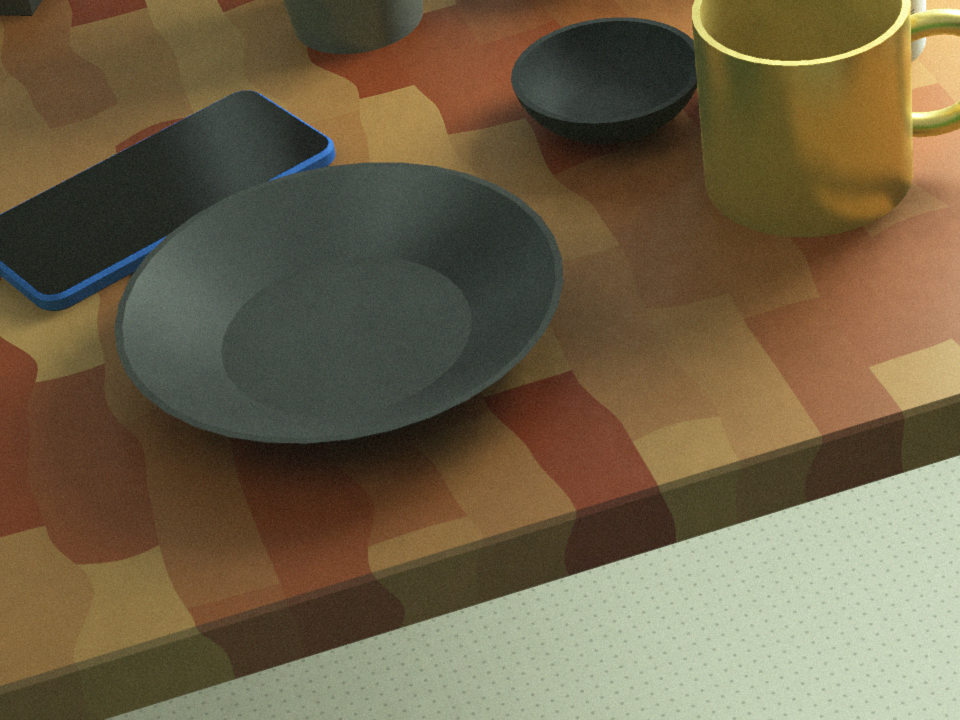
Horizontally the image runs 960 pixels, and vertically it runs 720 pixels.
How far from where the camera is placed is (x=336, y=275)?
0.987 m

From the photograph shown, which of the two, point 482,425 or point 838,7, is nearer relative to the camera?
point 482,425

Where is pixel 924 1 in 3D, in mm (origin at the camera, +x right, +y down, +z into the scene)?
(190, -153, 1056)

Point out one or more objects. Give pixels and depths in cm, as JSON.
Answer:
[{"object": "bowl", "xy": [606, 79], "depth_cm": 107.1}]

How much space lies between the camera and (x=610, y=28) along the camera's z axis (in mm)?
1071

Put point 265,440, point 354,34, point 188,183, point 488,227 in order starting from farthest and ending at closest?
point 354,34 → point 188,183 → point 488,227 → point 265,440

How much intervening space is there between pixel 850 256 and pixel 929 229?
1.36 inches

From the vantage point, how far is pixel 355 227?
100.1 centimetres

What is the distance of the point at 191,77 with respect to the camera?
3.688 ft

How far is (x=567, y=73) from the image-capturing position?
3.512ft

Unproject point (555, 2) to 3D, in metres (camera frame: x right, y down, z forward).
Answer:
(0.035, -0.164, 1.136)

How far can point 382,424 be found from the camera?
0.887 metres

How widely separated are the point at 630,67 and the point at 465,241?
0.457ft

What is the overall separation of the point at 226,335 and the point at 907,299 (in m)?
0.263

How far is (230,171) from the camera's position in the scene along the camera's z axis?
1046mm

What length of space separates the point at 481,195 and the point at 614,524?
0.173 metres

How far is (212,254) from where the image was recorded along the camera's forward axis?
3.243 ft

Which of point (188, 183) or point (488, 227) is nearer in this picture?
point (488, 227)
